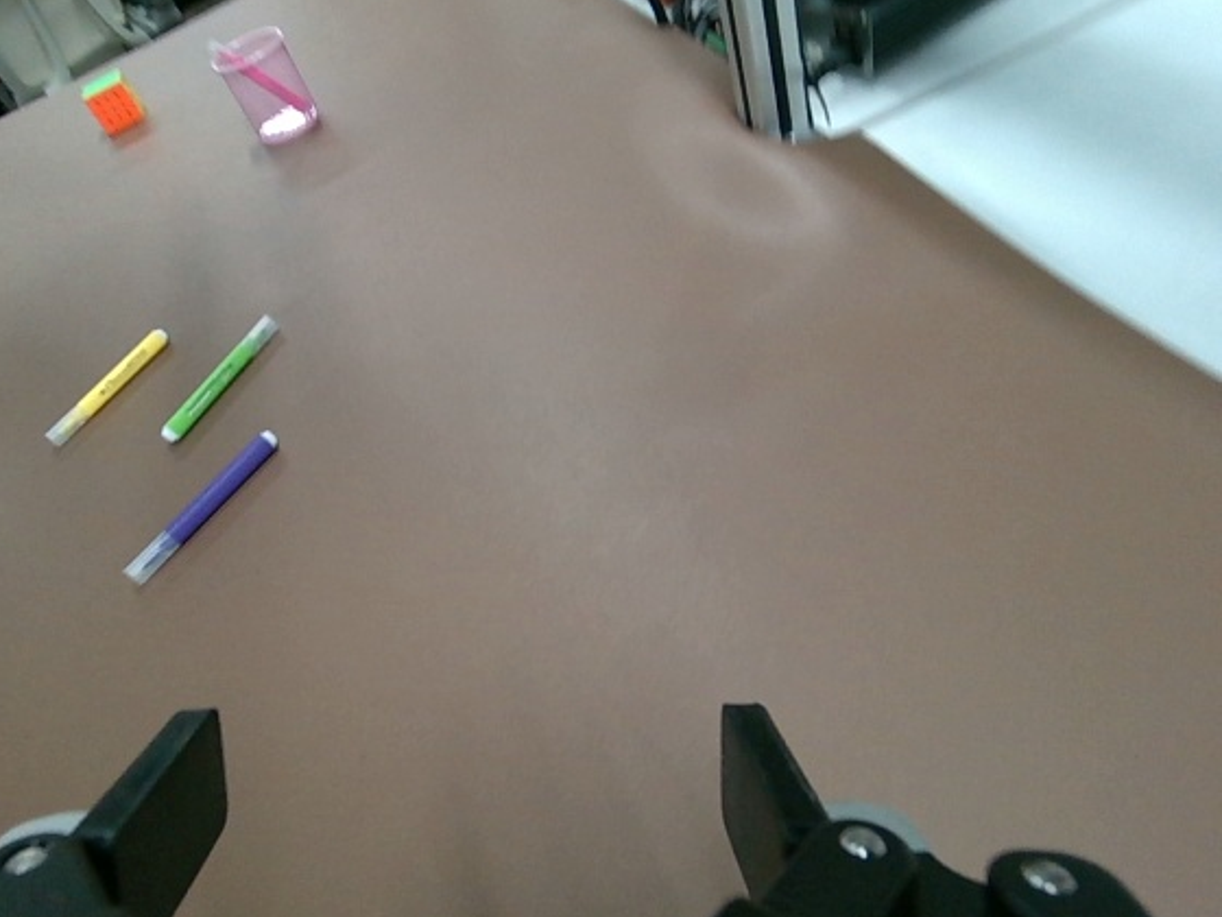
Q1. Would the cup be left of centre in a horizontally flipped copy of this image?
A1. no

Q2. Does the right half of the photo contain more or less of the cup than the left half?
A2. less

